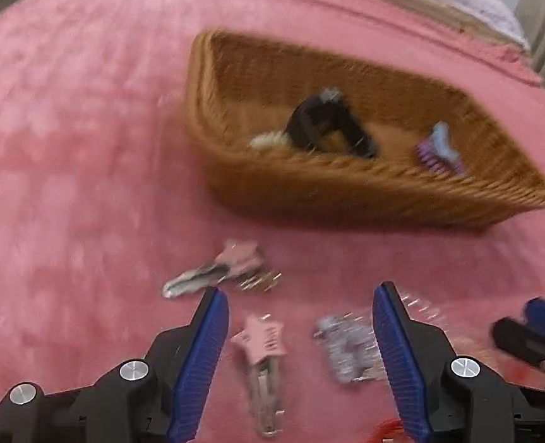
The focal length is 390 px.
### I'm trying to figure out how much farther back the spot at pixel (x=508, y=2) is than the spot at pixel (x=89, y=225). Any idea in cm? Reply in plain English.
It's 164.9 centimeters farther away.

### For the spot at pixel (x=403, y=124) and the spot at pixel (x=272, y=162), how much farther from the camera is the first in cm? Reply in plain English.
The spot at pixel (x=403, y=124) sits 18.9 centimeters further back.

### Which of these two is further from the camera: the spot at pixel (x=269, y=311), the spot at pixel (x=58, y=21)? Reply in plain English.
Looks like the spot at pixel (x=58, y=21).

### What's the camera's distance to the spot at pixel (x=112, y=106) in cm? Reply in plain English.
Roughly 28.9 centimeters from the viewpoint.

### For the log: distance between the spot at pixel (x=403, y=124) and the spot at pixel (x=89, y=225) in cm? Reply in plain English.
I get 31.3 centimeters.

